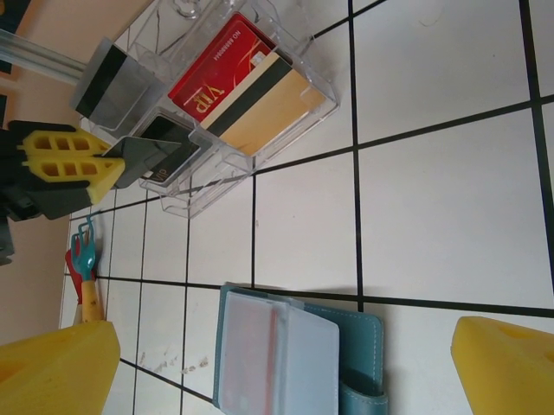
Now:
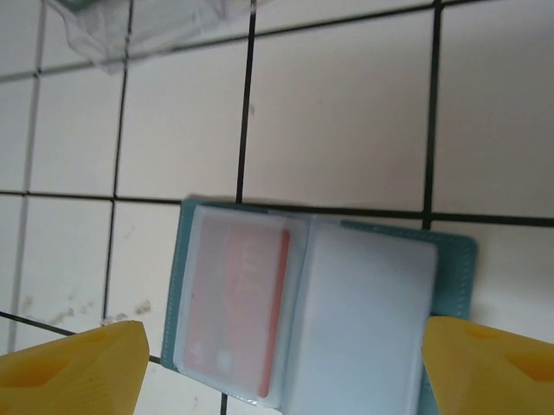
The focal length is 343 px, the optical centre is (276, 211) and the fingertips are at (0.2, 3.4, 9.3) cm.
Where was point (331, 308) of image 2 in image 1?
[299, 366]
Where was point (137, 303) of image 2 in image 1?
[200, 358]
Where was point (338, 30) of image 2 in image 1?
[301, 167]
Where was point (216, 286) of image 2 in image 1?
[238, 348]
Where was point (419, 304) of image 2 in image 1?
[333, 365]
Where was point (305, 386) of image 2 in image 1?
out of view
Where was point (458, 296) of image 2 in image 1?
[373, 361]
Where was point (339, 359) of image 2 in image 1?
[304, 403]
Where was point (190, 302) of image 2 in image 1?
[224, 359]
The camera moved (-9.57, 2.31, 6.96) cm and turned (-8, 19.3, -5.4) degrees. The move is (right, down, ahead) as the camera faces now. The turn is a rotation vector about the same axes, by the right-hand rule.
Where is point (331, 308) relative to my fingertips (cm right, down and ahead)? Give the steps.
Match in image 1: (299, 366)
Lens distortion: small
Without the rotation = (299, 366) rotated by (8, -19.3, 5.4) degrees = (170, 312)
Parallax in x = 170 − 331 = -161 px
Pixels from centre = 170 − 276 = -106 px
Depth = (focal length × move right − pixels from centre × move ahead) / parallax = (343 × (-9.57) − (-106) × 6.96) / (-161) = (-3282.51 − (-737.76)) / (-161) = -2544.75 / (-161) = 15.8 cm
Right of the camera = (x − centre x) × depth / focal length = (331 − 276) × 15.8 / 343 = 2.5 cm
Down from the camera = (y − centre y) × depth / focal length = (308 − 211) × 15.8 / 343 = 4.5 cm
Offset = (right, down, depth) − fingertips = (2.5, 4.5, 15.8) − (0.2, 3.4, 9.3) = (2.3, 1.1, 6.5) cm
Between the fingers? no
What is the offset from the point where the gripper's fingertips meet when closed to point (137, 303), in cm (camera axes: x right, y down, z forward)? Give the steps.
Match in image 1: (200, 358)
Lens distortion: small
Without the rotation = (200, 358) rotated by (8, -19.3, 5.4) degrees = (58, 307)
Parallax in x = 58 − 137 = -79 px
Pixels from centre = 58 − 276 = -218 px
Depth = (focal length × move right − pixels from centre × move ahead) / parallax = (343 × (-9.57) − (-218) × 6.96) / (-79) = (-3282.51 − (-1517.28)) / (-79) = -1765.23 / (-79) = 22.3 cm
Right of the camera = (x − centre x) × depth / focal length = (137 − 276) × 22.3 / 343 = -9.0 cm
Down from the camera = (y − centre y) × depth / focal length = (303 − 211) × 22.3 / 343 = 6.0 cm
Offset = (right, down, depth) − fingertips = (-9.0, 6.0, 22.3) − (0.2, 3.4, 9.3) = (-9.2, 2.6, 13.0) cm
Between the fingers? no
